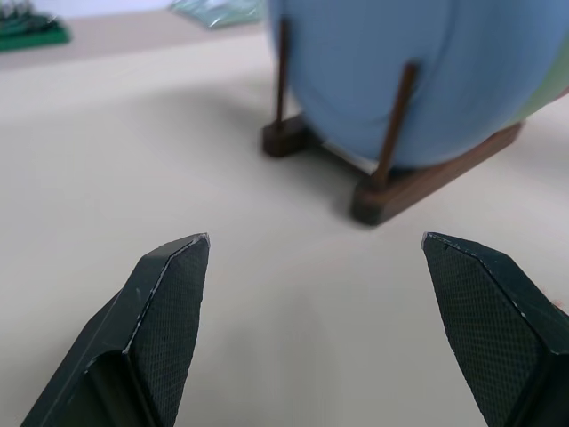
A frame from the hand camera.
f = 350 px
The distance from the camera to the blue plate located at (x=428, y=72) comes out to 164 mm.
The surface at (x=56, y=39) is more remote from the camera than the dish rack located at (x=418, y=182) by 214 mm.
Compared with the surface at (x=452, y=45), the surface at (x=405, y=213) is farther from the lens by 88 mm.
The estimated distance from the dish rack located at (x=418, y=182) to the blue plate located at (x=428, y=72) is 85 mm.
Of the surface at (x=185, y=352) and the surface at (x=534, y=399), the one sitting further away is the surface at (x=185, y=352).
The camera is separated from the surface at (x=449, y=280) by 89 mm.
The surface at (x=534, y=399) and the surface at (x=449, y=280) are 32 mm apart.
